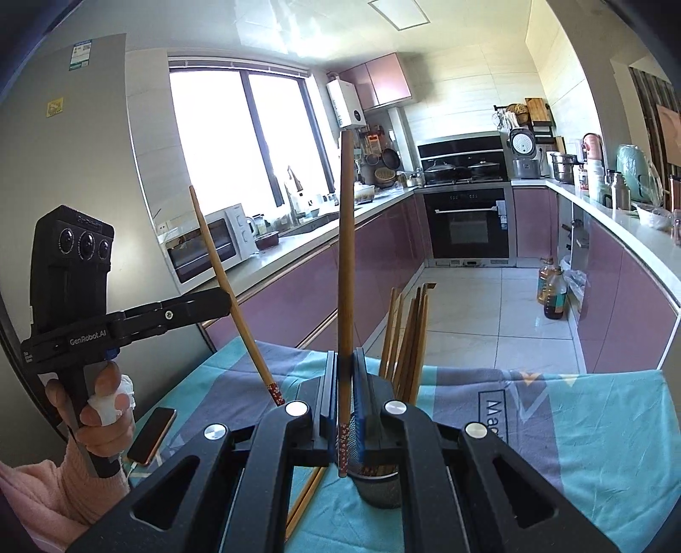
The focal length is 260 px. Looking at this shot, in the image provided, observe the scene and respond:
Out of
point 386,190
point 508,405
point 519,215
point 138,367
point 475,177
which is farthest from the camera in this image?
point 386,190

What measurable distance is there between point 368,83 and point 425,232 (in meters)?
1.698

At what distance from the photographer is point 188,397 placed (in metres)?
0.455

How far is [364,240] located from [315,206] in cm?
60.9

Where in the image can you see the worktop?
(596,426)

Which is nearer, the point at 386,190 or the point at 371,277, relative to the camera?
the point at 371,277

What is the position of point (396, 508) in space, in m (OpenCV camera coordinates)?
(0.059, 0.230, 0.208)

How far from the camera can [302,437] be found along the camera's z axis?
72 millimetres

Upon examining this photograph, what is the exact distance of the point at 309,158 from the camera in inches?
83.60

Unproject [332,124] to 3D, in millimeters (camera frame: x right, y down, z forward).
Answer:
(-94, -1602, 2085)

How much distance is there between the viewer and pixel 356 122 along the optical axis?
215.0 cm

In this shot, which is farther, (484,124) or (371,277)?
(484,124)

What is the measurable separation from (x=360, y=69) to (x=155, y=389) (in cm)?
304.1

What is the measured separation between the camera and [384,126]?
241.3cm

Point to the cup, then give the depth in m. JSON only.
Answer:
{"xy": [379, 489], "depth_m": 0.190}

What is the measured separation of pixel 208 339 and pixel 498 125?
9.351 feet

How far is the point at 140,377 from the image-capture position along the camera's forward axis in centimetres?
46.3

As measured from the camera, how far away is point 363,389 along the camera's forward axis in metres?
0.092

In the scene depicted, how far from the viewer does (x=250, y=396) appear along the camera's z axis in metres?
0.428
